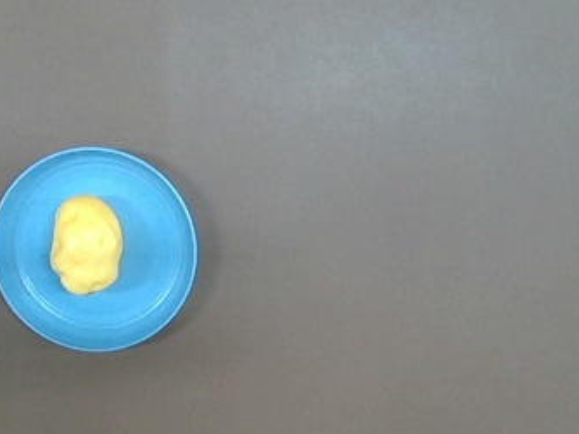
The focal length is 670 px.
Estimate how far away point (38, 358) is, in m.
0.686
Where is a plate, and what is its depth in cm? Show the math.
Location: (133, 308)
Edges: (93, 147), (93, 350)
Apparent size = 350 - 147 = 203 px
True size ≈ 19.8 cm
Depth = focal length * true size / apparent size = 670 * 19.8 / 203 = 65.3 cm
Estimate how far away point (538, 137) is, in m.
0.651
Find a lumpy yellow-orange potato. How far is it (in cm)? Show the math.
Location: (89, 244)
Edges: (80, 295), (94, 197)
Apparent size = sqrt((94 - 80)^2 + (295 - 197)^2) = 99 px
True size ≈ 9.2 cm
Depth = focal length * true size / apparent size = 670 * 9.2 / 99 = 62.3 cm
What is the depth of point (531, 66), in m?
0.642
